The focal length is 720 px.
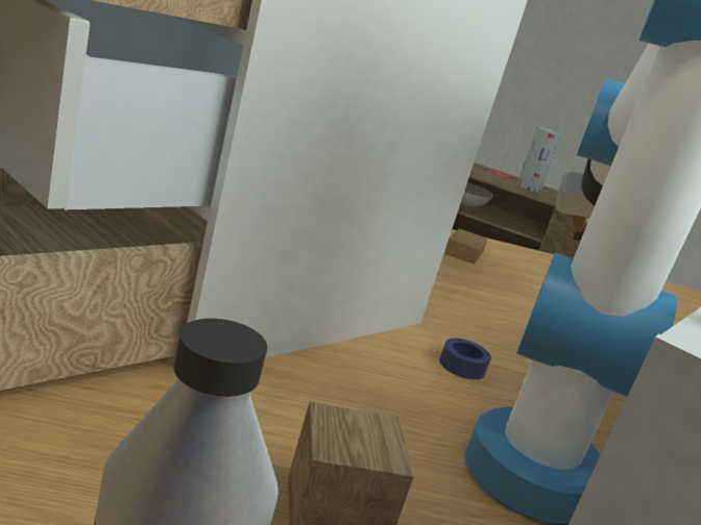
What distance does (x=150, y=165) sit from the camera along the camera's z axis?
0.491 metres

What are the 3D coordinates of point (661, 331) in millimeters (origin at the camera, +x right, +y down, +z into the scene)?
(204, 46, 475)

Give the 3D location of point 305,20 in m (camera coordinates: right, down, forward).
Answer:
(-0.032, -0.170, 0.508)

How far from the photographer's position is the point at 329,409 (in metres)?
0.472

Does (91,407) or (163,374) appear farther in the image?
(163,374)

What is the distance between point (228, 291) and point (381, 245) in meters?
0.173

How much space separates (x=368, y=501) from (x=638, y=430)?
0.589ft

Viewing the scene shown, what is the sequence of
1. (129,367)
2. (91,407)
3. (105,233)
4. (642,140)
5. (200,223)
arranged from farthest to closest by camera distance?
(105,233) → (200,223) → (129,367) → (91,407) → (642,140)

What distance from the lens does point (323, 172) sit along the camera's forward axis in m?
0.587

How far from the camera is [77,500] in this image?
16.79 inches

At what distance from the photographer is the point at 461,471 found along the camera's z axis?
55.6 centimetres

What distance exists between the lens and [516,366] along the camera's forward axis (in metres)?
0.758

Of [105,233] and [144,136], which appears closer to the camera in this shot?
[144,136]

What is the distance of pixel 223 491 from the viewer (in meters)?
0.243

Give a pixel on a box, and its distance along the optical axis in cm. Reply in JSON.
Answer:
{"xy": [465, 246], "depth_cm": 103.4}

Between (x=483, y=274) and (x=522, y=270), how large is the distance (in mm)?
94

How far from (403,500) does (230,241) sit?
0.231m

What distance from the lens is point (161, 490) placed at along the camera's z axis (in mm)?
239
